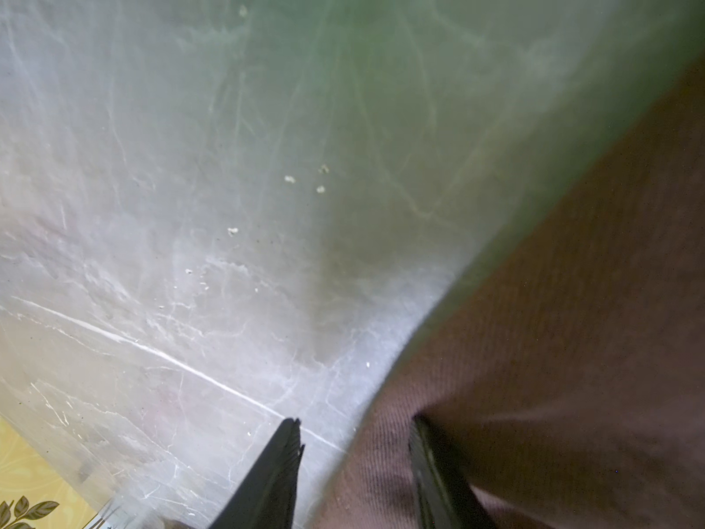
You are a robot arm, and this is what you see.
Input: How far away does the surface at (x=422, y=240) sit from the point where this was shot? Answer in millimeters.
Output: 68mm
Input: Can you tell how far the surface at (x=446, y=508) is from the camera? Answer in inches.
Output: 2.5in
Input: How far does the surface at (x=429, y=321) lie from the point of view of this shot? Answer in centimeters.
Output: 7.8cm
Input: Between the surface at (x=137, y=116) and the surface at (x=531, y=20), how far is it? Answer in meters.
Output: 0.094m
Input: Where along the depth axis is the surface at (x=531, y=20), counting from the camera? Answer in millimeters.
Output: 46mm
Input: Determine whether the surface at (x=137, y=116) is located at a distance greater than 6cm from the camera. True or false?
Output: true
